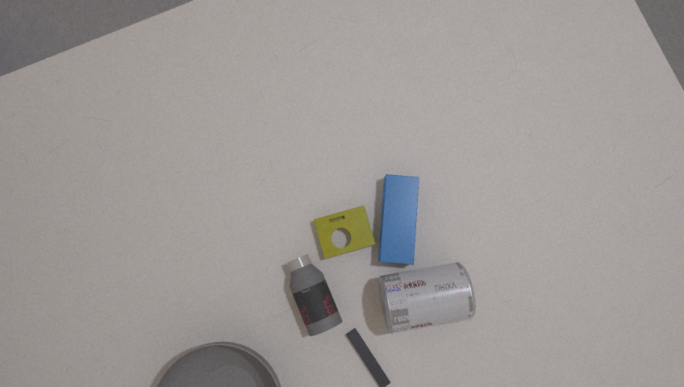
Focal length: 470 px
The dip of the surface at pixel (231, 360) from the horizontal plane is 35°.
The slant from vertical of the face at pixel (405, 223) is 90°.
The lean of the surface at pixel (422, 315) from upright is 62°.
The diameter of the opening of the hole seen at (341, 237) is 3 cm.
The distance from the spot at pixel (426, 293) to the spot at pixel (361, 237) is 12 cm.
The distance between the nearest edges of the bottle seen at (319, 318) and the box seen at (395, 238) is 7 cm.
